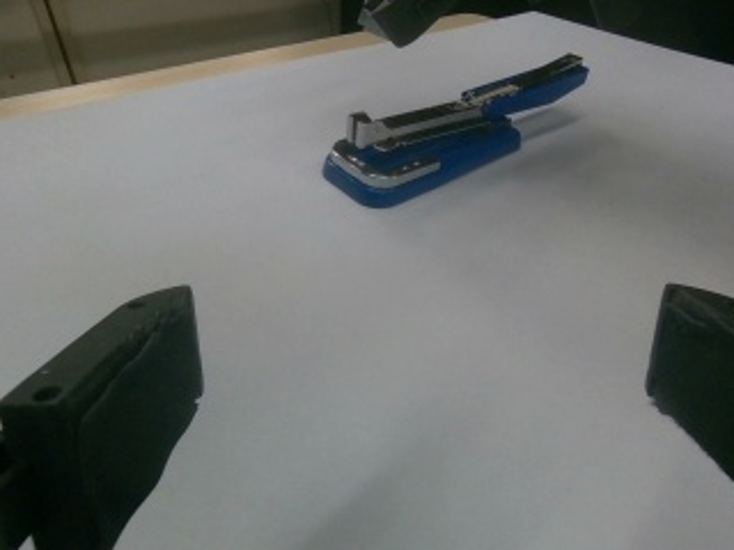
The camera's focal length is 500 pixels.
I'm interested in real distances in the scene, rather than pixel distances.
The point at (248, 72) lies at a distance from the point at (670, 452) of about 39.3 centimetres.
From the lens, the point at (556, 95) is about 35.4 centimetres away.
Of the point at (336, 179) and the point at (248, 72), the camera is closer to the point at (336, 179).
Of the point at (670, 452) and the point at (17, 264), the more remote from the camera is the point at (17, 264).
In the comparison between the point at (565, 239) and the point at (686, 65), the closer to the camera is the point at (565, 239).
